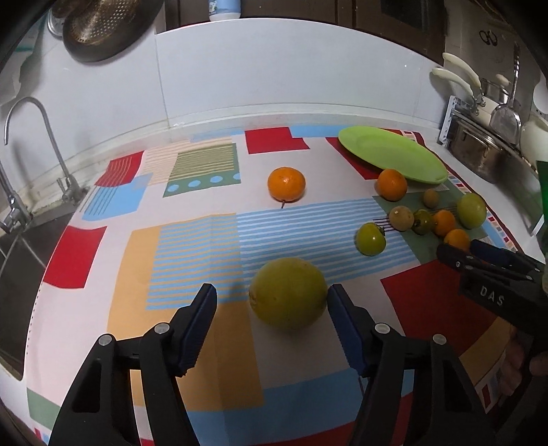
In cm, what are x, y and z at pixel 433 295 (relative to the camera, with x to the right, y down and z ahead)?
(14.8, 5.7, 14.5)

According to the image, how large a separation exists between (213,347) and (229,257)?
0.079m

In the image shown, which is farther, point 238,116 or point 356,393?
point 238,116

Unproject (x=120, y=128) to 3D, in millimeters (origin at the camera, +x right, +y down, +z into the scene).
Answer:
(-312, -215, 310)

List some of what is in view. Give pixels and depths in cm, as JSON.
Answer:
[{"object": "large yellow-green fruit", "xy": [288, 291], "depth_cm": 10.6}, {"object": "cloth", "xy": [191, 246], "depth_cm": 19.1}, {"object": "lone mandarin", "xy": [286, 183], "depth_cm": 21.0}]

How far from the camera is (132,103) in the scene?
0.284m

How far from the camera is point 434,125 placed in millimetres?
422

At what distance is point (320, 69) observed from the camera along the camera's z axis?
31.4 cm

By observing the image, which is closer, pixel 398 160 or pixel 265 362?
pixel 265 362

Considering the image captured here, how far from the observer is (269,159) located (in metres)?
0.308

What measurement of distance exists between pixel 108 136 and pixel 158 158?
0.156 metres

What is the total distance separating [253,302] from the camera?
4.52 inches

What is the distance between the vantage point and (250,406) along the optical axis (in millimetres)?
99

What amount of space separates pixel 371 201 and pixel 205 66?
1.169ft

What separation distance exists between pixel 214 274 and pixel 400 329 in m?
0.158

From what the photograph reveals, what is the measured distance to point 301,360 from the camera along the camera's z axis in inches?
4.76

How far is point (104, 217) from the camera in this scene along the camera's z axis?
8.89 inches

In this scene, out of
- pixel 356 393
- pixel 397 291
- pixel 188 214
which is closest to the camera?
pixel 356 393
